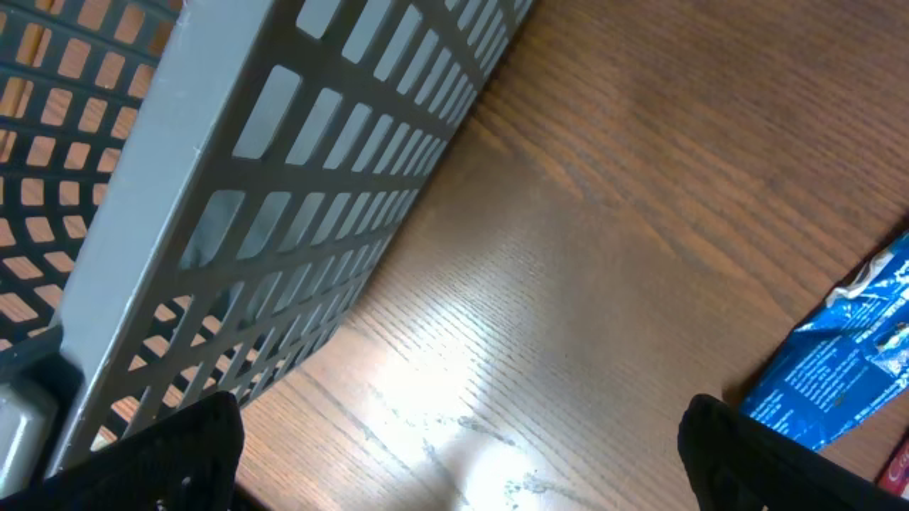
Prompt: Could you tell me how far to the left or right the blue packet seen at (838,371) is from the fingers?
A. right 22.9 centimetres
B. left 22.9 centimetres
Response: A

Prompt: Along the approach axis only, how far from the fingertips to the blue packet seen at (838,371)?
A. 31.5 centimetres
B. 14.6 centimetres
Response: B

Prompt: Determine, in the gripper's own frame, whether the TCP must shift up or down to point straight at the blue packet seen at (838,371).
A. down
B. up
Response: A

